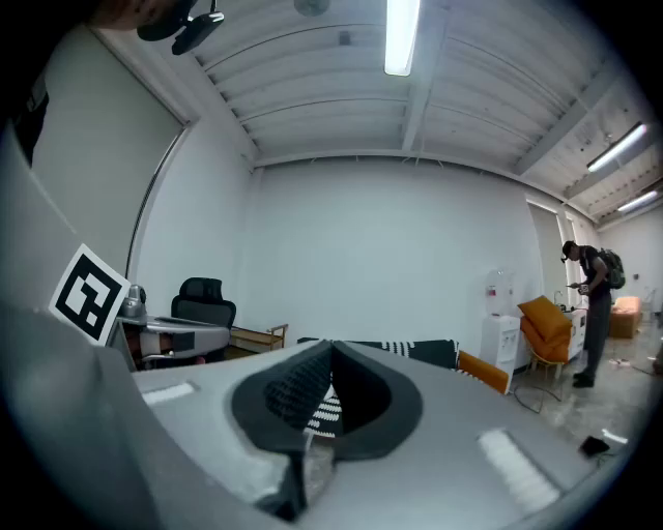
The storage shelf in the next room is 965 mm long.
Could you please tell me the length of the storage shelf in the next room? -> 965 mm
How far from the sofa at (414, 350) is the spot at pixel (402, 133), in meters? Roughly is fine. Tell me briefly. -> ~2.3 m
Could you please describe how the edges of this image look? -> The edges are curved and fade to black, as with a fisheye lens.
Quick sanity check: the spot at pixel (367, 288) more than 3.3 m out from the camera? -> no
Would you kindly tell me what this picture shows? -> A wide-angle view from a gripper shows a white-walled room with a desk, a black office chair, orange furniture, a water dispenser and a person standing on the right.
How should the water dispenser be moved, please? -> Keep it upright and steady.
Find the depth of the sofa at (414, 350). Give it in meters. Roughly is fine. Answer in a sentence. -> It's 1.2 m away.
